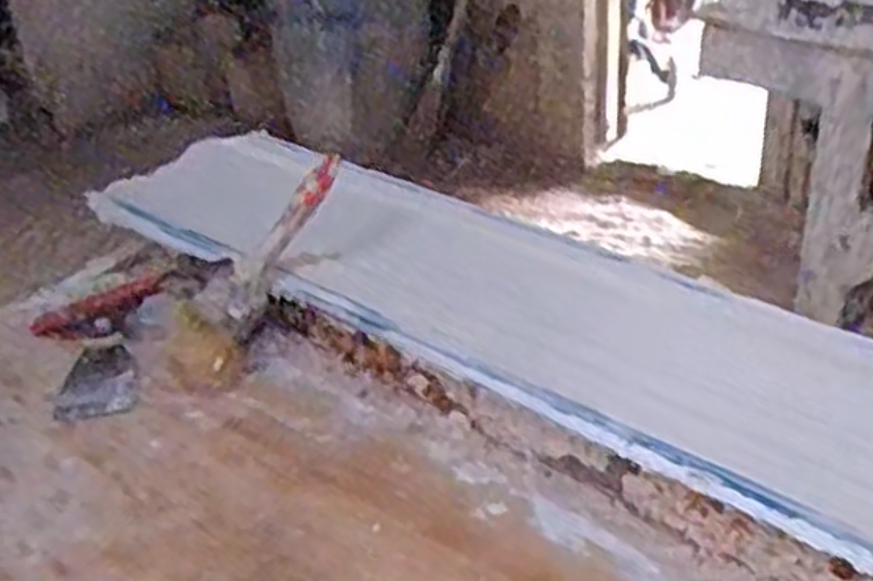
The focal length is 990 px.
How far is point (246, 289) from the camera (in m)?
0.758
